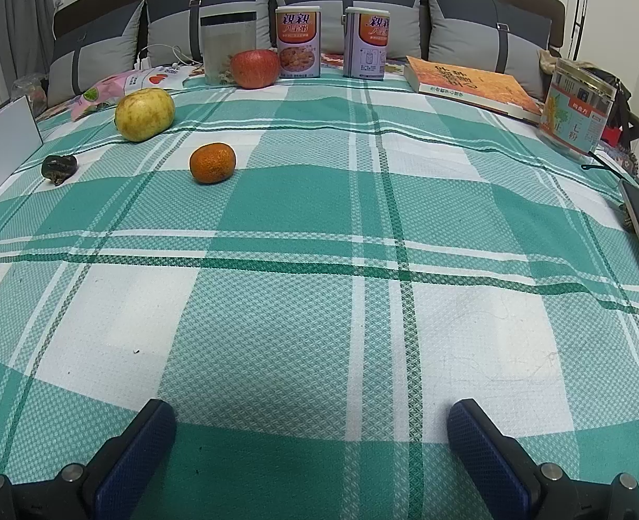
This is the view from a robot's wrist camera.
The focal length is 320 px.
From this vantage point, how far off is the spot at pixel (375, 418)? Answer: 10.3 cm
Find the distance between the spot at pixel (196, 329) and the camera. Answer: 12.8 cm
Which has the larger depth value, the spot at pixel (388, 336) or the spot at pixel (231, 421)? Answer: the spot at pixel (388, 336)
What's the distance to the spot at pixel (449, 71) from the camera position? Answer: 43.6 cm
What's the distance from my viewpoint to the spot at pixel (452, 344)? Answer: 12.4 cm
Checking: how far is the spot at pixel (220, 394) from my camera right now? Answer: 10.7 cm
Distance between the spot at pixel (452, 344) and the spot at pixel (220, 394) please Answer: 9.6 cm
